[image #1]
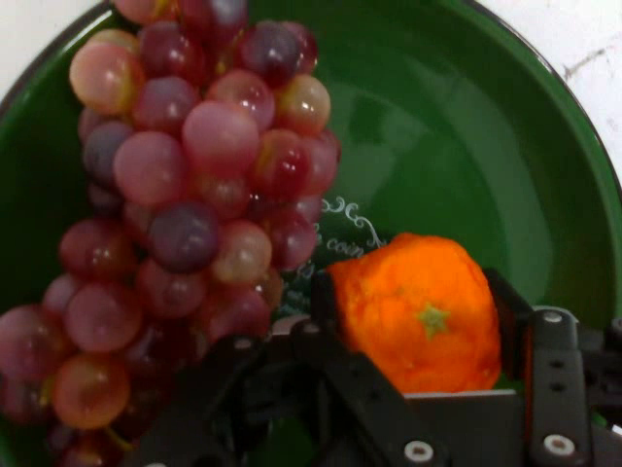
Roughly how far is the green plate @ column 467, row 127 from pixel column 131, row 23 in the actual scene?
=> 11.4 cm
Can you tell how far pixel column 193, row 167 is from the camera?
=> 14.5 cm
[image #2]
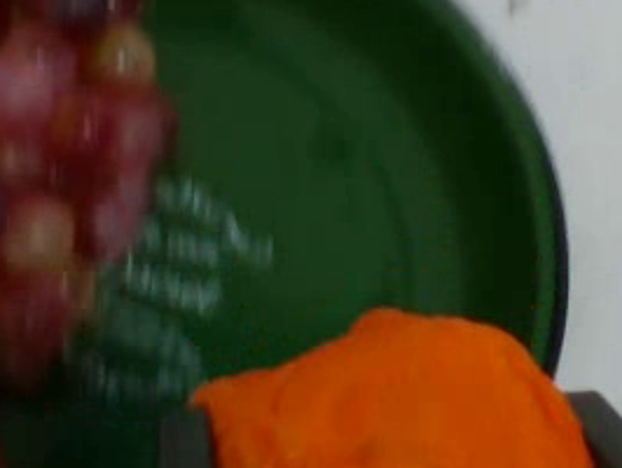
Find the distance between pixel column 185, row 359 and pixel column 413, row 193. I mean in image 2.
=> 7.2 cm
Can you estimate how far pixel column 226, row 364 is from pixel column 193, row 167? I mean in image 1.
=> 4.9 cm
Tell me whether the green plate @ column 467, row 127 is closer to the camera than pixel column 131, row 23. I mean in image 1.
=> no
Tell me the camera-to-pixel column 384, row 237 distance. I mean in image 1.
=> 19.8 cm
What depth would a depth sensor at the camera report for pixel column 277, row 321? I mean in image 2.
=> 35.5 cm
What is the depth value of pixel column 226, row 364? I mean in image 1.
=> 12.9 cm
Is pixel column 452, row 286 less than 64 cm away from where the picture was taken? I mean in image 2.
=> yes
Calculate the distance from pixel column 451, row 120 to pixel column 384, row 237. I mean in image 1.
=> 4.8 cm
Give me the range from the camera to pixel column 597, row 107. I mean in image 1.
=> 21.4 cm
